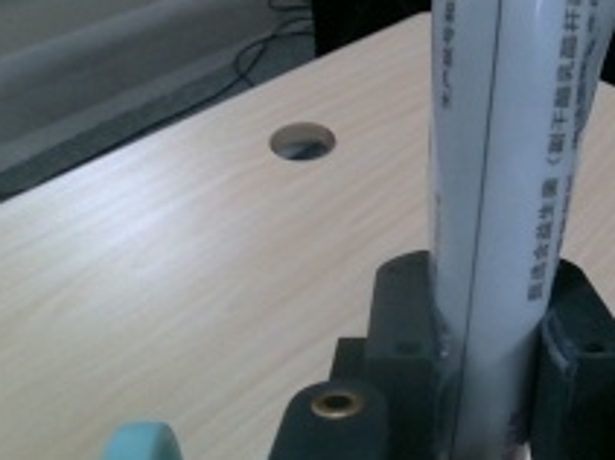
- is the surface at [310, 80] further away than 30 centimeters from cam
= yes
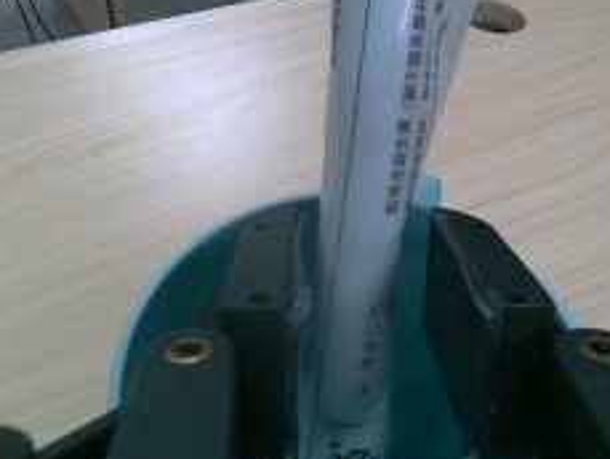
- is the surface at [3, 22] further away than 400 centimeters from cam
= no
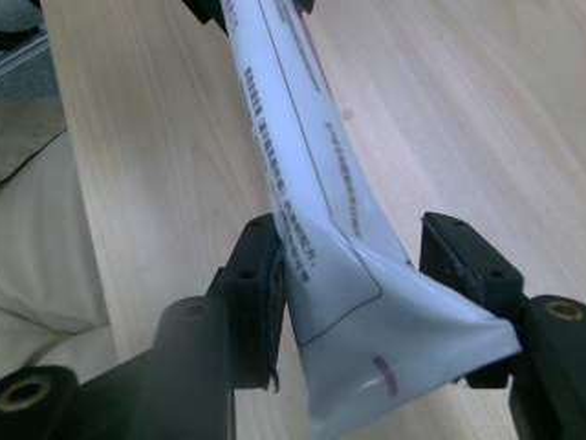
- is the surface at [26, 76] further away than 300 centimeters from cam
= no
